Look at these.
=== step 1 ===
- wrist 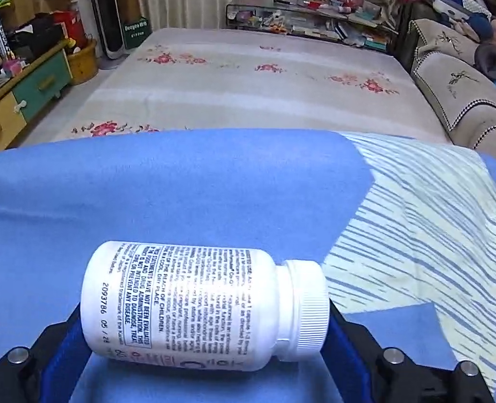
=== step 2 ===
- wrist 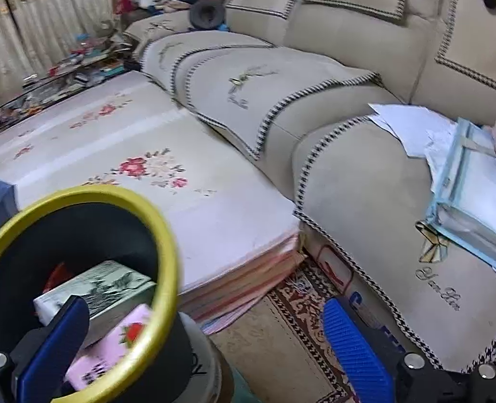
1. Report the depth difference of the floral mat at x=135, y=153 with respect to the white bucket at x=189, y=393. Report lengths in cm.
84.7 cm
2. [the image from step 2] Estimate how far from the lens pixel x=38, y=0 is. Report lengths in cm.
161.9 cm
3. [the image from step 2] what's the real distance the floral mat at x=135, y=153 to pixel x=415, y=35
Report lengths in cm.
123.9 cm
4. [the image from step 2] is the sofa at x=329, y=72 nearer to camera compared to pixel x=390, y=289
no
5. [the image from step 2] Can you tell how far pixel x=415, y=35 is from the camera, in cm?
83.8 cm
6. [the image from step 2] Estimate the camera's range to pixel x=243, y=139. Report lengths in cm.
94.5 cm
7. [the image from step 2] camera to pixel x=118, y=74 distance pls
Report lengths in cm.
207.2 cm
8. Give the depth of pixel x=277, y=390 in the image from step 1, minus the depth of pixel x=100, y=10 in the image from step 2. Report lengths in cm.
-186.7 cm
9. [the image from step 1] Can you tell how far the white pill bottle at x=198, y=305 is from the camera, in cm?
8.6 cm
